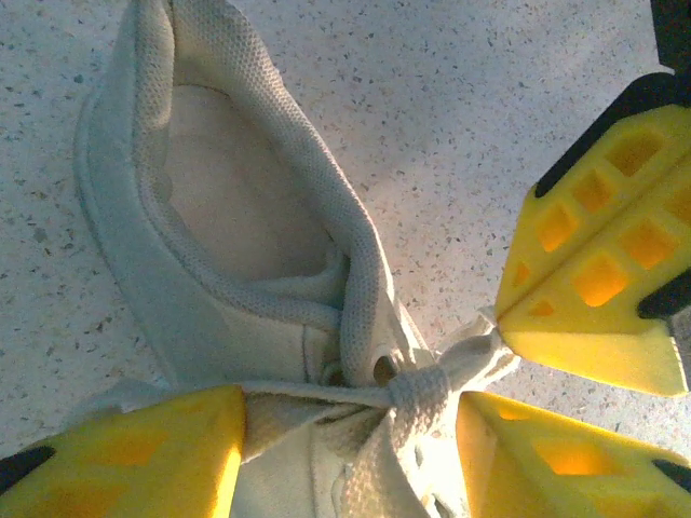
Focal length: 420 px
3D distance between the spot at pixel (415, 116) and the knot at (416, 383) - 16.2cm
the knot at (416, 383) depth value - 10.0cm
the spot at pixel (137, 206) distance from viewpoint - 9.7cm
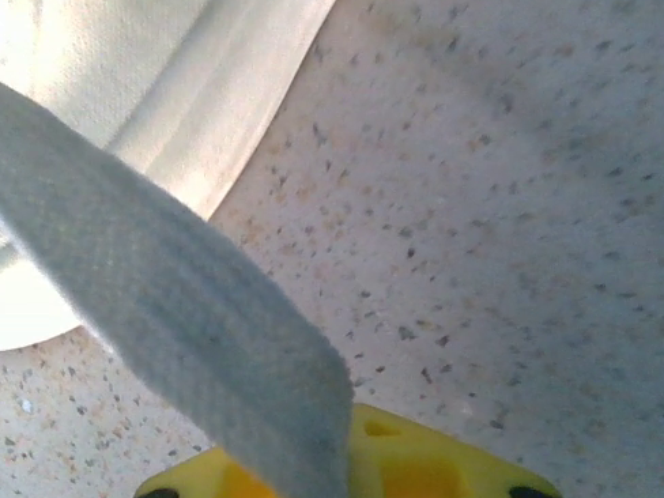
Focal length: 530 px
3D distance between the spot at pixel (31, 449) and the spot at pixel (18, 381) - 2.2cm
the spot at pixel (570, 4) depth value - 13.3cm
the spot at pixel (18, 381) distance from viewpoint - 17.4cm
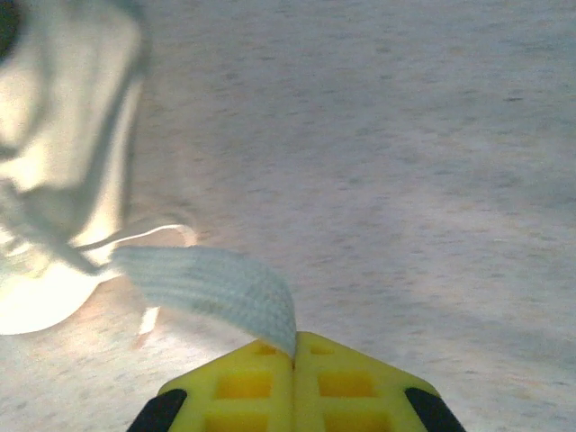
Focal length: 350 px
3D distance between the spot at pixel (451, 58) and the spot at pixel (33, 347) - 36.3cm
the spot at pixel (358, 93) depth value - 22.3cm
the white sneaker at (63, 180) distance from viewpoint - 21.7cm
